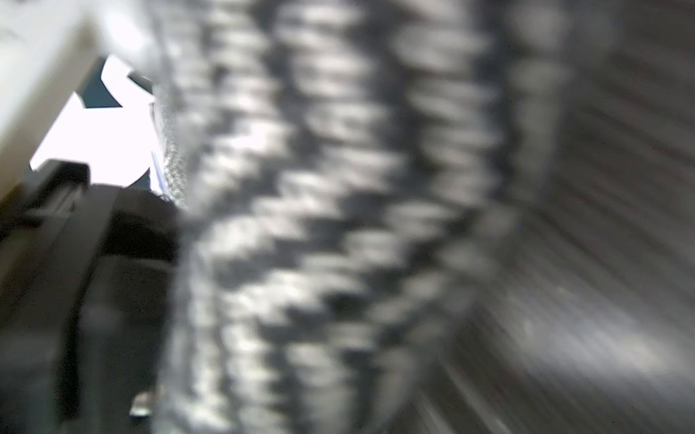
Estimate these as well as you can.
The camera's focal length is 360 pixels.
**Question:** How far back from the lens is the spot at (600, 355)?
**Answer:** The depth is 6.6cm.

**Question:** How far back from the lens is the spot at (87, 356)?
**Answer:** The depth is 7.2cm.

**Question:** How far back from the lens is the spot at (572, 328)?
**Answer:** The depth is 6.9cm.

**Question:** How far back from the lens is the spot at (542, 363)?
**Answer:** The depth is 7.4cm.

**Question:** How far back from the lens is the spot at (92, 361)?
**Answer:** The depth is 7.2cm.

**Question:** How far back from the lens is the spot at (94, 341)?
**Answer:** The depth is 7.1cm.

